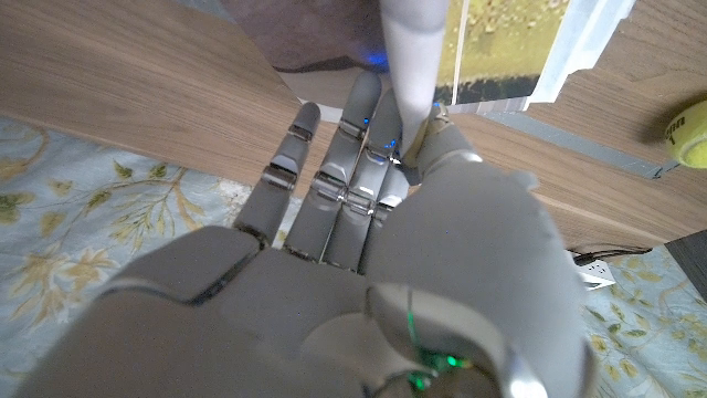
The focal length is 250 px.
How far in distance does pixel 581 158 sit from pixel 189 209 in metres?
0.596

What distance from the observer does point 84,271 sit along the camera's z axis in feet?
1.094

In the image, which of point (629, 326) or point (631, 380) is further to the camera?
point (629, 326)

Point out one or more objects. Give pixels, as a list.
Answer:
- ball (689, 131)

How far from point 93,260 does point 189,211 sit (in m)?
0.126

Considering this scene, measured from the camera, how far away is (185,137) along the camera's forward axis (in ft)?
1.246

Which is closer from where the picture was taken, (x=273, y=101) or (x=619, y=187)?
(x=273, y=101)

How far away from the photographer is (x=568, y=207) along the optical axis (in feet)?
1.374

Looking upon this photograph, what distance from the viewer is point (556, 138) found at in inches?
12.57

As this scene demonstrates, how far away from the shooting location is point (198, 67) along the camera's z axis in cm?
29.1

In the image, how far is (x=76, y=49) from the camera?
28.8cm

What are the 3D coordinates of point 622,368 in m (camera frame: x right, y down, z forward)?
(0.506, 0.285, 0.470)

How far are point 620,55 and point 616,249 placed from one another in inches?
17.34

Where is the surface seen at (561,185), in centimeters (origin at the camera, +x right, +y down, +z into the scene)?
(31.6, -3.2, 38.2)

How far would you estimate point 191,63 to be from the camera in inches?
11.34

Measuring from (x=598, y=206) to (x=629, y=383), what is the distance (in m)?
0.324

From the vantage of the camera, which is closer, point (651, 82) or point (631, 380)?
point (651, 82)

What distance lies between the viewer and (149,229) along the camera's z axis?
0.378 m
